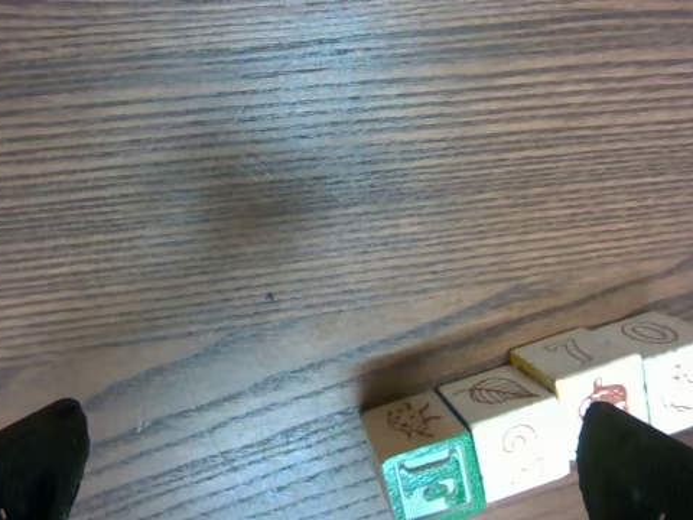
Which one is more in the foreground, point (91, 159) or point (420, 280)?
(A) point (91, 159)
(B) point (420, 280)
A
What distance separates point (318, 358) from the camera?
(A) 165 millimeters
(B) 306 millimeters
A
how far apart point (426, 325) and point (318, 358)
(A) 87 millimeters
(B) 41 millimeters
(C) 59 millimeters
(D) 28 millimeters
B
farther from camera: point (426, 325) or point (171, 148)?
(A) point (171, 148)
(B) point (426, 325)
B
